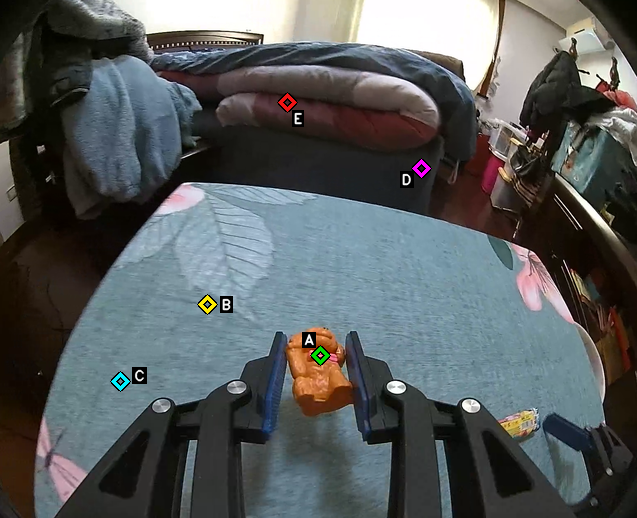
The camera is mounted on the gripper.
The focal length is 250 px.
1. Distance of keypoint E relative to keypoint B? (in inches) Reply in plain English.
My estimate is 20.0 inches.
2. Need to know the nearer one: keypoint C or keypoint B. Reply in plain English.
Keypoint C is nearer.
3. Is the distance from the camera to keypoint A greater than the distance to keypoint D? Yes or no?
No.
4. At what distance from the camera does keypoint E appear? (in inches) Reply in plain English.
Close to 19.5 inches.
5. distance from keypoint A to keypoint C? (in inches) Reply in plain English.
Around 5.3 inches.
